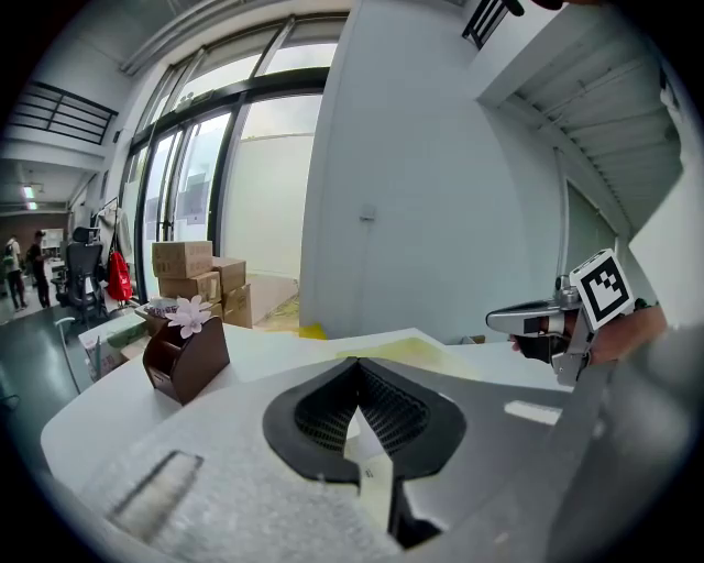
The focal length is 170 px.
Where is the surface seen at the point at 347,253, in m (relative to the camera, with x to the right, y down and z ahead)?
(-0.034, -0.148, 0.962)

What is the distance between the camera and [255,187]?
120.4 centimetres

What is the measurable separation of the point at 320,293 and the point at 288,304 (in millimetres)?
533

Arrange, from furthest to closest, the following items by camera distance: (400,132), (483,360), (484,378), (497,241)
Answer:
(497,241)
(400,132)
(483,360)
(484,378)

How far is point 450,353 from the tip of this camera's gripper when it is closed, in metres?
0.354

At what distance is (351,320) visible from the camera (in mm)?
1031

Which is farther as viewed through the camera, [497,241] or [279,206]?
[279,206]

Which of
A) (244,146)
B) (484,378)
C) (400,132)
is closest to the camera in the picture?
(484,378)

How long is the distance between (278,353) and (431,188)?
1.125m

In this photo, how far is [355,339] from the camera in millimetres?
398

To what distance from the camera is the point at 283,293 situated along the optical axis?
135.9cm

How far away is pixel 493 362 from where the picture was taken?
379 millimetres

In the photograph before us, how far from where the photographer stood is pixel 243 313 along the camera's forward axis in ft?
3.493

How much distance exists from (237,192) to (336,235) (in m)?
1.104

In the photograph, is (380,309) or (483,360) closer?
(483,360)

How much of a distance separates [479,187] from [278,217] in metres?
1.500

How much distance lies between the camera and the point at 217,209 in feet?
3.874

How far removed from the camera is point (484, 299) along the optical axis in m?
1.007

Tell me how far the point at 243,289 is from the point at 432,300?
4.237 feet

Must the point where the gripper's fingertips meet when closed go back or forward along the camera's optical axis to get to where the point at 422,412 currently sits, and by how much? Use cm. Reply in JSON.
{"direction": "back", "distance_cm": 5.4}

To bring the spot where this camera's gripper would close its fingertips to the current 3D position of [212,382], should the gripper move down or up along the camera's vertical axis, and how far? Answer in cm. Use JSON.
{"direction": "down", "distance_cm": 15.3}

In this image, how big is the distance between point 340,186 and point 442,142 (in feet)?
2.490

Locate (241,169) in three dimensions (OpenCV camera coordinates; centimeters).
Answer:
(-100.4, -98.4, 117.6)

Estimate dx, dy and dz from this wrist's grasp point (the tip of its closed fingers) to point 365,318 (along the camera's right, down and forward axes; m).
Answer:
(0.073, 0.197, 0.918)

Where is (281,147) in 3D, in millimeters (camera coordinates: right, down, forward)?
(-613, -1119, 1139)

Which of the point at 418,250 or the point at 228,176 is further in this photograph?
the point at 228,176

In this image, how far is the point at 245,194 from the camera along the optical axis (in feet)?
3.987
